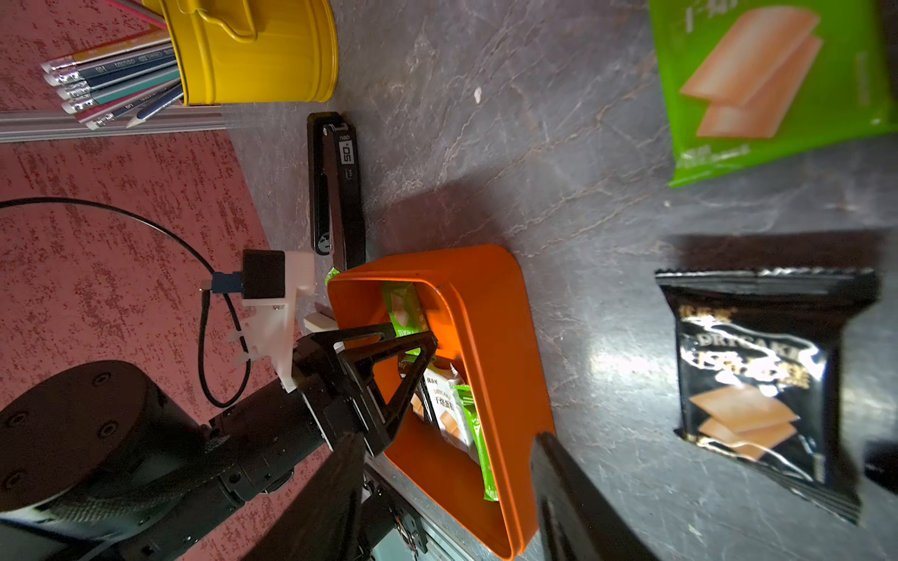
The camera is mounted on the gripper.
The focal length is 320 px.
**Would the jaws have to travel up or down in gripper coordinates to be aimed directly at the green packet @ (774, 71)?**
Up

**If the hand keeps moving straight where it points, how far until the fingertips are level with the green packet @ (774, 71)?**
Roughly 4.1 centimeters

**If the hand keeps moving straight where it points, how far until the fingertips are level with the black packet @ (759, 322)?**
Roughly 2.7 centimeters

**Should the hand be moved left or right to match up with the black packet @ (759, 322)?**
Right

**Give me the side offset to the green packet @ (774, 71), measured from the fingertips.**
9.2 centimeters to the right

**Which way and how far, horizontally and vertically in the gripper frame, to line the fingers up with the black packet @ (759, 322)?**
10.7 centimeters to the right, 2.6 centimeters up

